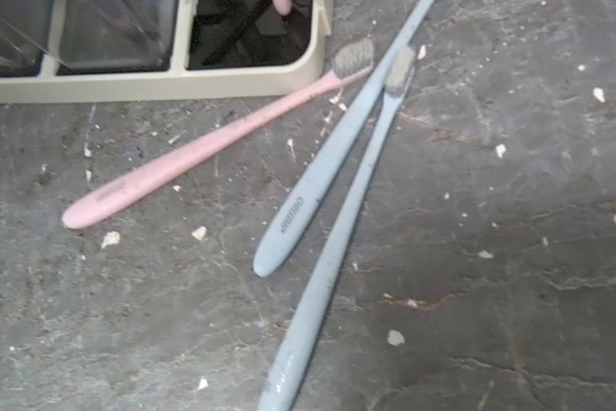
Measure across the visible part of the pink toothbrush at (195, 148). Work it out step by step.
Real size ~ 18.1 cm
Edges: (63, 222), (373, 51)
Size in pixels = sqrt((373 - 63)**2 + (222 - 51)**2) = 354 px
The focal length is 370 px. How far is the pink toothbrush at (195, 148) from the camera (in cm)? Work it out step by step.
Depth = focal length * real size / size in pixels = 370 * 18.1 / 354 = 18.9 cm
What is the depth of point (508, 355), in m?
0.167
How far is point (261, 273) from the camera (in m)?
0.182
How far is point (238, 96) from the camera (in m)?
0.201
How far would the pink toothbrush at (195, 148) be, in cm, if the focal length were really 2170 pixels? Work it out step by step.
Depth = focal length * real size / size in pixels = 2170 * 18.1 / 354 = 111.0 cm
